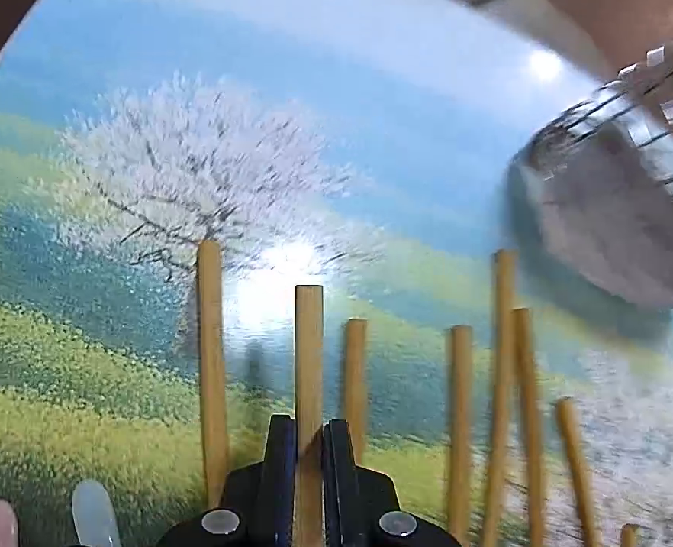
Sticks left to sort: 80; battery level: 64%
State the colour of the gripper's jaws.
The gripper's jaws are black.

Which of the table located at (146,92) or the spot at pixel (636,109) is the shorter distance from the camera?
The spot at pixel (636,109), I think.

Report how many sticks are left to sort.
80 sticks

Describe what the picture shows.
A black gripper is at a thin wooden stick, with more sticks lying on a glossy surface printed with a landscape and a silvery container at the right.

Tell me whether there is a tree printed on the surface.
Yes, there is.

